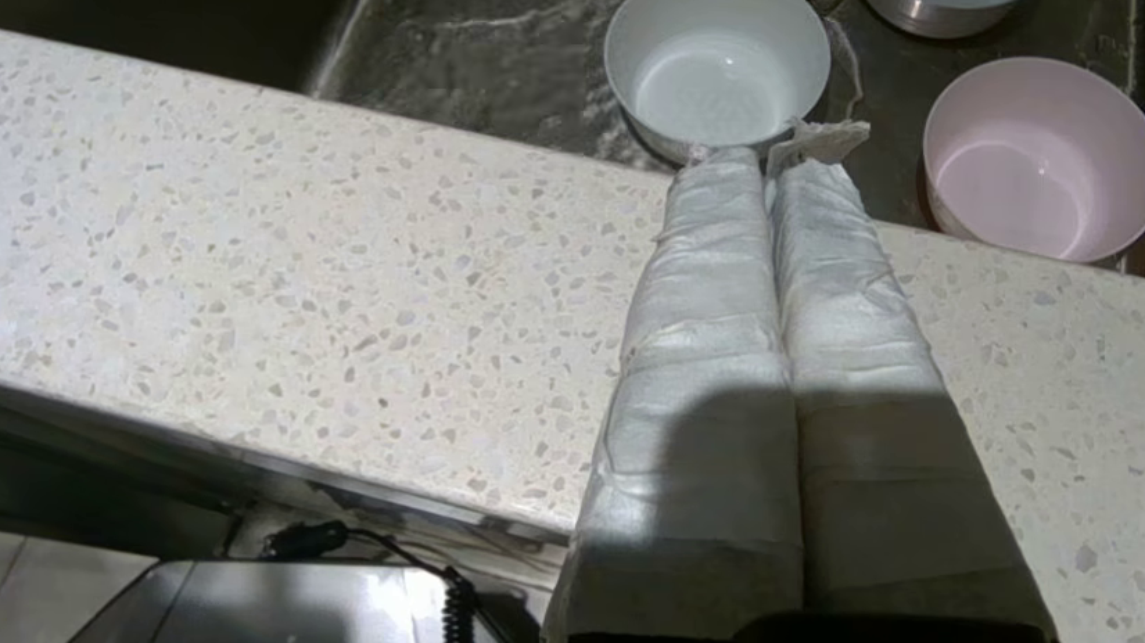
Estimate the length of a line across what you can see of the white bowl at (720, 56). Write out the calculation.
Physical span ≈ 12.6 cm
Endpoints: (609, 78), (825, 37)
Apparent span = √((825 - 609)² + (78 - 37)²) = 220 px
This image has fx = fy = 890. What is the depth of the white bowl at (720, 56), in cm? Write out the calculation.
Depth = focal length · physical span / apparent span = 890 · 12.6 / 220 = 51.0 cm
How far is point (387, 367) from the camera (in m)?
0.220
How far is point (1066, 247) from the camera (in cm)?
51.0
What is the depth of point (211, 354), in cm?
22.1
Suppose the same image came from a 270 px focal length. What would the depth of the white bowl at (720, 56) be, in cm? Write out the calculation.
Depth = focal length · physical span / apparent span = 270 · 12.6 / 220 = 15.5 cm
